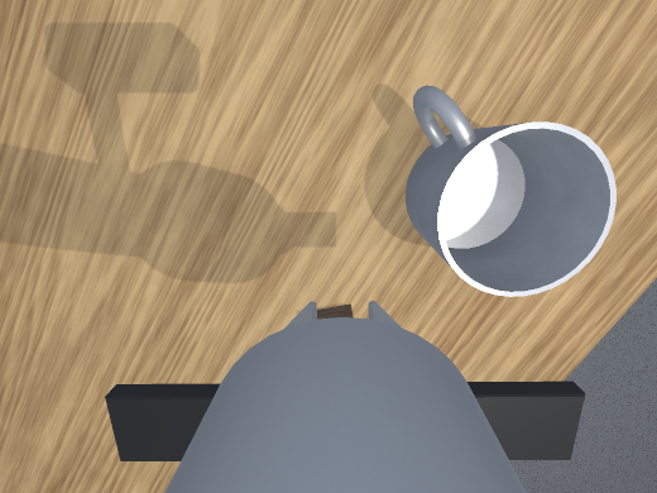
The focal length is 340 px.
In terms of distance to the camera, between the point at (38, 411) and the mug at (508, 199) the larger belongs to the point at (38, 411).
Weighing the point at (503, 134) against the point at (454, 240) for camera distance, the nearer is the point at (503, 134).
Of the point at (466, 338) and the point at (116, 113), the shallower in depth is the point at (116, 113).
